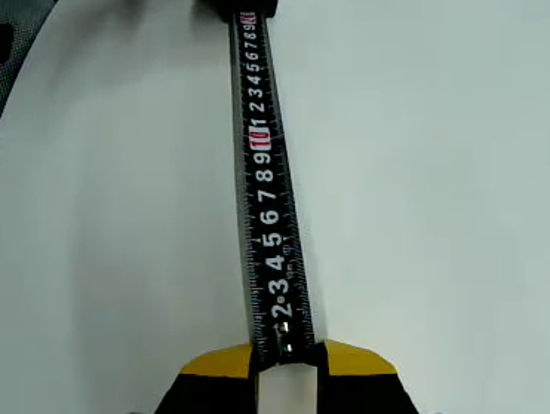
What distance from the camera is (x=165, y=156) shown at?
0.162 m

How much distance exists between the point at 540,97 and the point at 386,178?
16.7cm

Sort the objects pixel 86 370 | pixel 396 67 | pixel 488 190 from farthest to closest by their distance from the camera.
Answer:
pixel 396 67
pixel 488 190
pixel 86 370

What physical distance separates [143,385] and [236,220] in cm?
9.6

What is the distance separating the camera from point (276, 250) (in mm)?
122

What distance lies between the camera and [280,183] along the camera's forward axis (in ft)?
0.435

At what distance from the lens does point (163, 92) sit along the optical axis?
0.176m

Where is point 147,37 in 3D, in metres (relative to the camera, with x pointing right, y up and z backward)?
(-0.096, 0.123, -0.194)

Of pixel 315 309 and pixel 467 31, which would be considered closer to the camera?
pixel 315 309

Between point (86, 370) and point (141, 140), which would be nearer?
point (86, 370)

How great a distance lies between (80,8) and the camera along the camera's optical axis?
220 millimetres

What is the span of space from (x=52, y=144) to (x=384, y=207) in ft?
0.685

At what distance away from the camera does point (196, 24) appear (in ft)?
0.640

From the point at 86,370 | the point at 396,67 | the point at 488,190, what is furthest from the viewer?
the point at 396,67

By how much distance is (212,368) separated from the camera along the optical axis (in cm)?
8.7

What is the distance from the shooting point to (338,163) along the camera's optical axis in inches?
6.19

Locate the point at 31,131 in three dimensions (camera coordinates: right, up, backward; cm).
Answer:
(-17.9, 5.2, -17.4)

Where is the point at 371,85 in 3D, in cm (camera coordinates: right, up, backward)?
(5.8, 7.3, -17.2)

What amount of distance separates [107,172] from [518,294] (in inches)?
9.49

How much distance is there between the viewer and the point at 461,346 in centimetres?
12.6

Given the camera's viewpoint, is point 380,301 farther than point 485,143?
No

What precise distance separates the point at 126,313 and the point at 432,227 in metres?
0.159

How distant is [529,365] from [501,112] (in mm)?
164
